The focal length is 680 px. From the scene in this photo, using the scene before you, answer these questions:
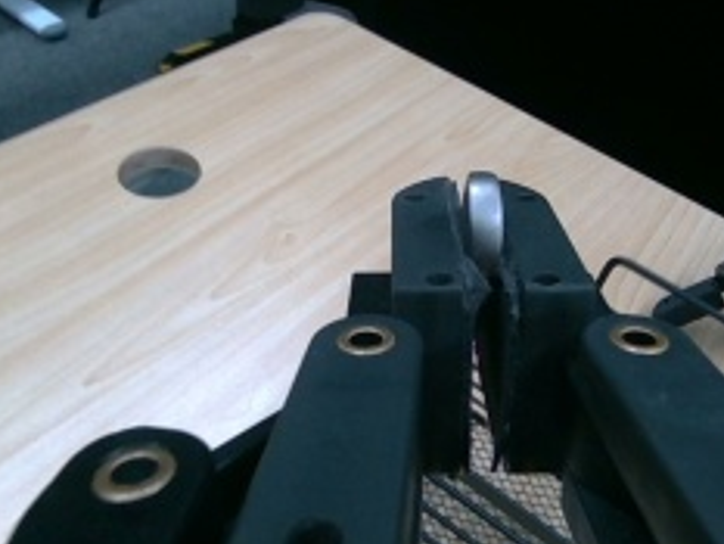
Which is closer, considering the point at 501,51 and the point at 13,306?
the point at 13,306

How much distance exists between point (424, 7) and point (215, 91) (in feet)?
2.933

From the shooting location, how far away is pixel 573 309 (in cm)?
8.2

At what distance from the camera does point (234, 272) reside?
0.386m

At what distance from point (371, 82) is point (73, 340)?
30.2 cm

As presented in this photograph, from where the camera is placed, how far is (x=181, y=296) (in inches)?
14.62

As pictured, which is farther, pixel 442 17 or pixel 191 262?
pixel 442 17

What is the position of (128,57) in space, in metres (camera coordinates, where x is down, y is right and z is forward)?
(-0.522, -0.562, 1.684)

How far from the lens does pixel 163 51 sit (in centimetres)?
172.0

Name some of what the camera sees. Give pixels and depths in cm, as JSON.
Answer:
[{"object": "metal utensil", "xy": [480, 200], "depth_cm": 9.9}]

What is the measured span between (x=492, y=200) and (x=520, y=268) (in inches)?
0.62

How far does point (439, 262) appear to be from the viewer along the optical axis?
0.089 meters

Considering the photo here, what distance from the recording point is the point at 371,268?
39.8 centimetres

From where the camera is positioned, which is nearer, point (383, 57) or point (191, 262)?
point (191, 262)

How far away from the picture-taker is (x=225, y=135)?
46.9cm

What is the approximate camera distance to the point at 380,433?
6.2cm

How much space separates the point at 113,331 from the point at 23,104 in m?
1.378

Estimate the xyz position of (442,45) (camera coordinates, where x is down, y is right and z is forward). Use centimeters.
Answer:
(-43.4, 15.6, 127.3)
